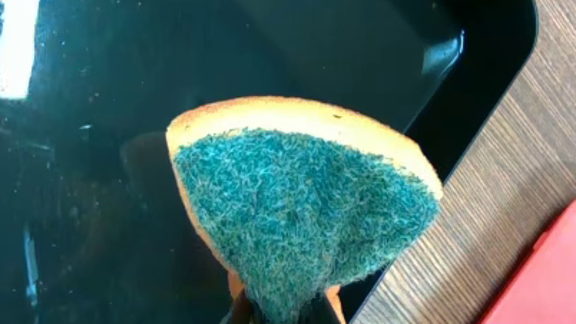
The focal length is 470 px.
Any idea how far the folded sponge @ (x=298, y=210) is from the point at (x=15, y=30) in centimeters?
14.4 cm.
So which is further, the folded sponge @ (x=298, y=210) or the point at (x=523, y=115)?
The point at (x=523, y=115).
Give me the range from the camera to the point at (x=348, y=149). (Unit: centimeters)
7.8 cm.
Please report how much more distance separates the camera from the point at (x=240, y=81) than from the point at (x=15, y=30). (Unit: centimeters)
3.2 cm.
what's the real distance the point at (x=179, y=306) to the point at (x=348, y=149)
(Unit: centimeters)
13.9 cm.
